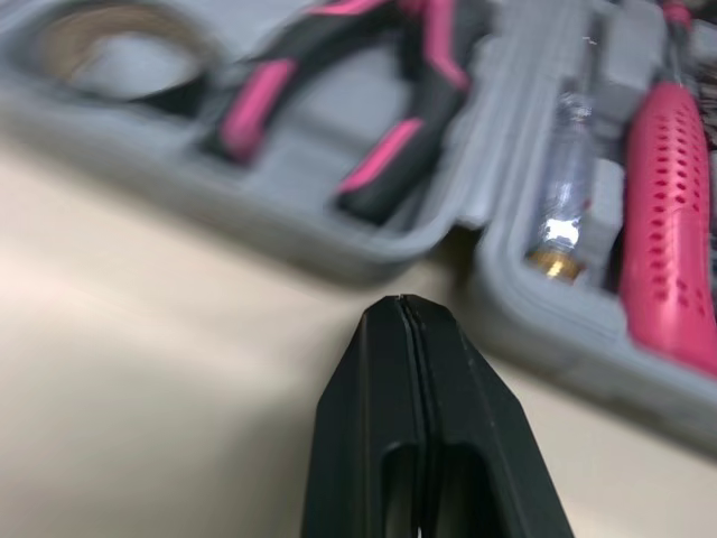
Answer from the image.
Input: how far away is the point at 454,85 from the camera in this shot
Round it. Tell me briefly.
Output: From where the picture was taken, the point at 454,85 is about 0.11 meters away.
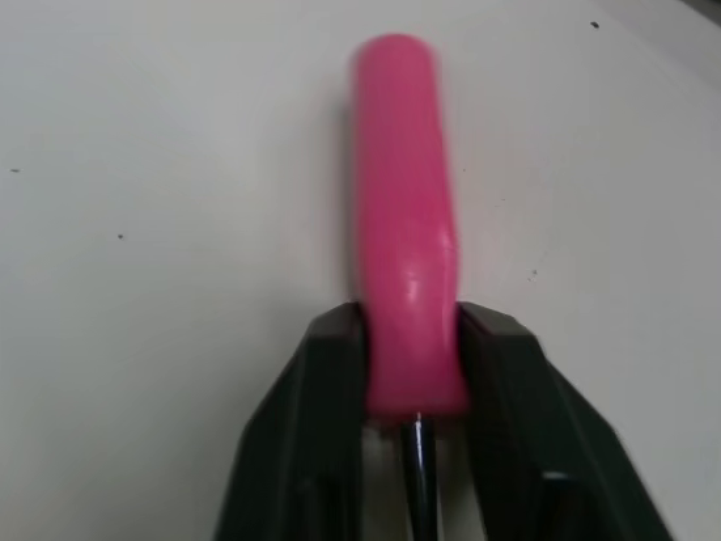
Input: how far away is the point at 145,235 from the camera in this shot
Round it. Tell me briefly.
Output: From where the picture was taken, the point at 145,235 is about 0.11 meters away.
